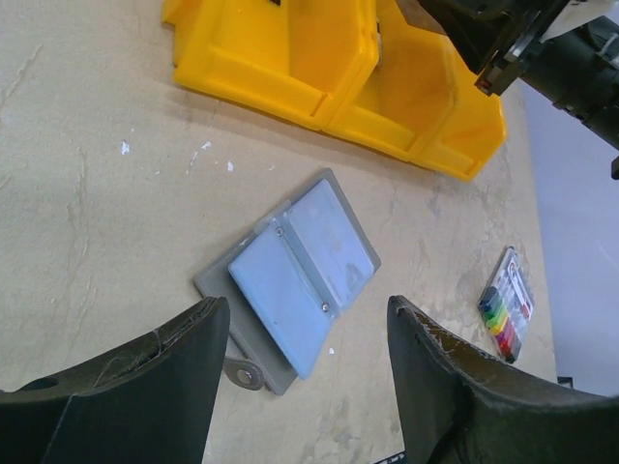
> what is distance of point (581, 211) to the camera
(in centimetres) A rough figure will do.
Roughly 68 centimetres.
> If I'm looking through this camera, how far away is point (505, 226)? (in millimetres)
Roughly 605 millimetres.
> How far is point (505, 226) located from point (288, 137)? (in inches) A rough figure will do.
approx 16 inches
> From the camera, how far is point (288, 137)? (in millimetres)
It's about 337 millimetres away.
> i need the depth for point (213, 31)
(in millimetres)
About 238 millimetres from the camera.
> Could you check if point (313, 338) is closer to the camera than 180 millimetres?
no
